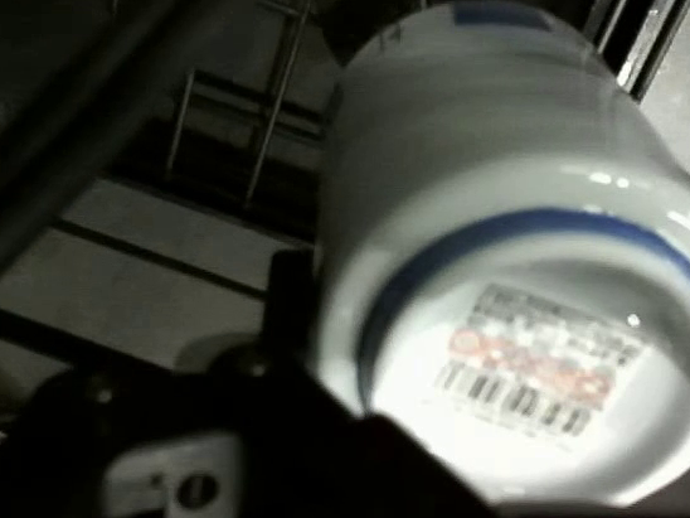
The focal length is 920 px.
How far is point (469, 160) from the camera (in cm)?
13.6
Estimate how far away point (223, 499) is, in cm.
11.7
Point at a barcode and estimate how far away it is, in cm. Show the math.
Location: (524, 405)
Endpoints: (441, 372), (583, 428)
Size in pixels = √((583 - 441)² + (428 - 372)²) = 153 px
Real size ≈ 2.5 cm
Distance from the camera = focal length · real size / size in pixels = 920 · 2.5 / 153 = 15.0 cm
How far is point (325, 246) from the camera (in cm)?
14.9
